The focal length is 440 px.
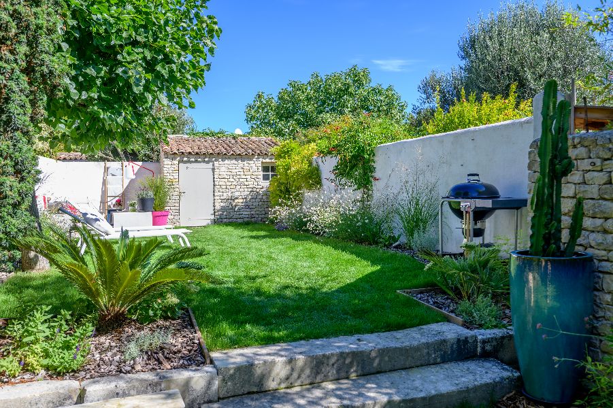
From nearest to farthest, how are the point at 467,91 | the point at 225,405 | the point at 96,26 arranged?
the point at 225,405
the point at 96,26
the point at 467,91

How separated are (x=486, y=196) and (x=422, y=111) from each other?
17.9 m

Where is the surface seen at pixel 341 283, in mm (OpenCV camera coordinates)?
(450, 1027, 5676)

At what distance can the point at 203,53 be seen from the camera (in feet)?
22.2

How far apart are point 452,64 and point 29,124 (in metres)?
19.1

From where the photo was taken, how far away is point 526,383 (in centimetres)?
336

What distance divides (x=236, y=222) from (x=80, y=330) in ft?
39.9

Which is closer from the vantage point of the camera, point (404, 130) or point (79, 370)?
point (79, 370)

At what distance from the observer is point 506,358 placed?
12.6 feet

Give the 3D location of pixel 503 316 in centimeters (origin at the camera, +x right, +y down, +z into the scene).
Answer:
(194, 111, 432)

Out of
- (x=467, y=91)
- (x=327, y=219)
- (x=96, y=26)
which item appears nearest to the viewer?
(x=96, y=26)

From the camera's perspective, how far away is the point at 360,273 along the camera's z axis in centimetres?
615

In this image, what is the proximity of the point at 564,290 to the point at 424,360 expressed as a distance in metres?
1.21

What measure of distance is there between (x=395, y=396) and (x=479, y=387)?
714mm

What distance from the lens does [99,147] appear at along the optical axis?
285 inches

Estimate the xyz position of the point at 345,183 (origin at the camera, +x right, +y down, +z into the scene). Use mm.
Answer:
(924, -478, 10438)

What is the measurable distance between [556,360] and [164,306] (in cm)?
327

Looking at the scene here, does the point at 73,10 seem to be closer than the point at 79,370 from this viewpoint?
No

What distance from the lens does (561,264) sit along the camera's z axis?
313cm

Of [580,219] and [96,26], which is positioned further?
[96,26]

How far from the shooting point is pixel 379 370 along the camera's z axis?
138 inches

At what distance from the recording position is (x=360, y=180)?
394 inches

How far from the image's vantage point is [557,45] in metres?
15.9
